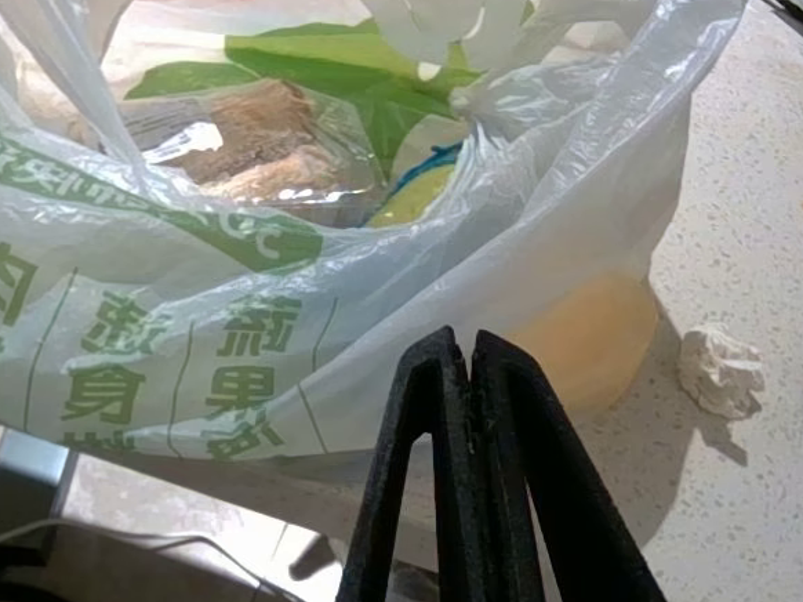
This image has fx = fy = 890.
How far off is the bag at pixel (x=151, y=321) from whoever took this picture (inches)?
12.4 inches.
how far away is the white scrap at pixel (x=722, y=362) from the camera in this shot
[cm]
42.2 centimetres.
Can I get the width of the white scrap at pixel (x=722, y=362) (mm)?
38 millimetres.
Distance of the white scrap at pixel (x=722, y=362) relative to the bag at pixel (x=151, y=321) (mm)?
265 millimetres.
